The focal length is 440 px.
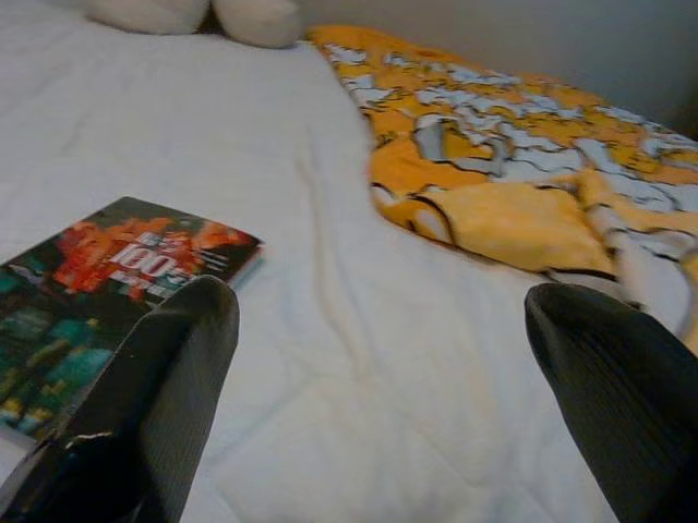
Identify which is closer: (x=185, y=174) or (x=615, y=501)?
(x=615, y=501)

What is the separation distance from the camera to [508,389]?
12.07 inches

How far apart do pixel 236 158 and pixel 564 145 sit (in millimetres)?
549

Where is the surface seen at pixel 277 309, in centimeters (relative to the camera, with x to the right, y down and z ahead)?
(-5.2, 3.8, 32.2)

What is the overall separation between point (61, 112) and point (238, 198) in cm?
28.5

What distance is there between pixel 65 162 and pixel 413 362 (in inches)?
15.57

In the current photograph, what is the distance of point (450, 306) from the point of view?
1.176 ft

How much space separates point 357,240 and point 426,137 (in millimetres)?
260

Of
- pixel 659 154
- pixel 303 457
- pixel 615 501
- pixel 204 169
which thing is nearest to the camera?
pixel 615 501

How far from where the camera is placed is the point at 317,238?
0.408 meters

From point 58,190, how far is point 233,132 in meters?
0.239

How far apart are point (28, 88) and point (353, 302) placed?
1.810ft

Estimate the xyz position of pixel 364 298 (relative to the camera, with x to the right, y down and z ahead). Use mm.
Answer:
(12, 32, 350)

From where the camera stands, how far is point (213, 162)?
50.0cm

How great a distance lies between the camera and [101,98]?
60.0 cm

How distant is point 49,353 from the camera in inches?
10.07

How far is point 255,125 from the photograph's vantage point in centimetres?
61.6

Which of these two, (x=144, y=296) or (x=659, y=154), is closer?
(x=144, y=296)

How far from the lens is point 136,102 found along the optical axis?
2.004 ft

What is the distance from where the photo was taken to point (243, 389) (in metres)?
0.267

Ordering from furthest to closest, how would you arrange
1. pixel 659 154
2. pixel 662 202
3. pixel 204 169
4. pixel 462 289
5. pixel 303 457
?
1. pixel 659 154
2. pixel 662 202
3. pixel 204 169
4. pixel 462 289
5. pixel 303 457

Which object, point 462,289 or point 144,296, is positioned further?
point 462,289

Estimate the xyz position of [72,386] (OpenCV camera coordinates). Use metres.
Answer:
(-0.151, 0.070, 0.241)
